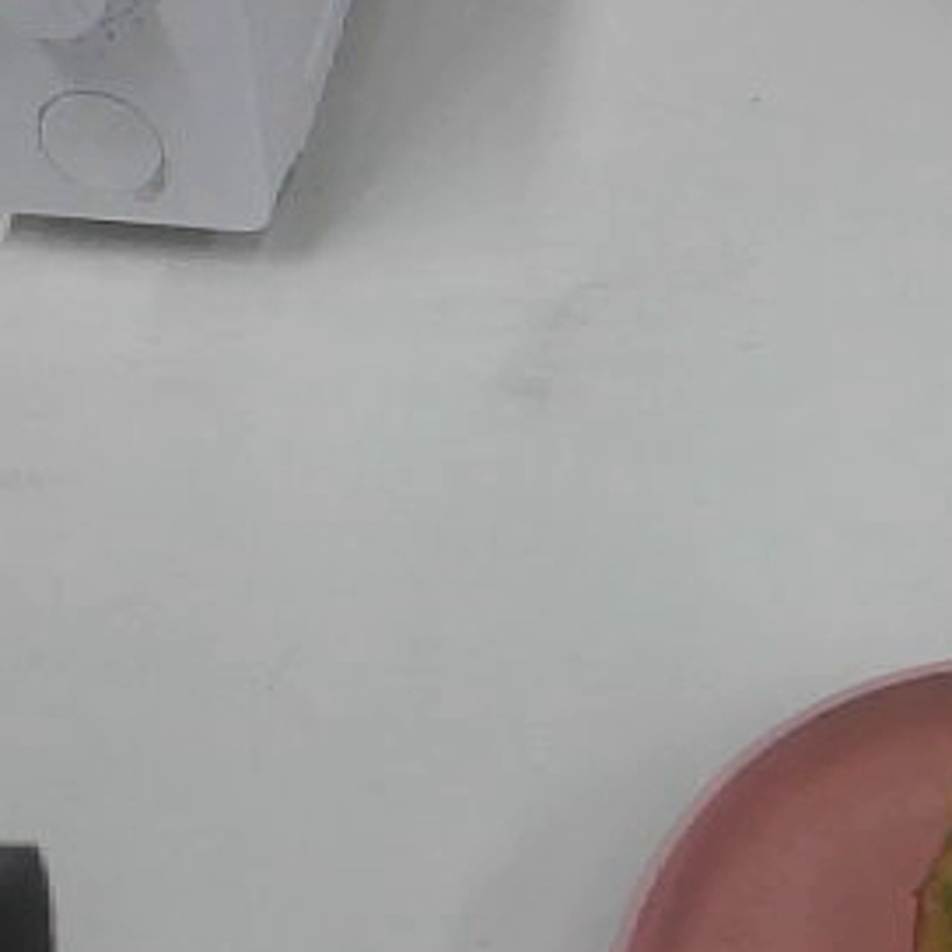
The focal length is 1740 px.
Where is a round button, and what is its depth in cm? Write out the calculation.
Location: (99, 141)
Edges: (43, 141), (159, 141)
Size in the image = 159 - 43 = 116 px
Physical size ≈ 3.4 cm
Depth = focal length · physical size / size in the image = 1740 · 3.4 / 116 = 51.0 cm
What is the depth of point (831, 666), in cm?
43.1
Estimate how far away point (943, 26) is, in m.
0.622
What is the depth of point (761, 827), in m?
0.377
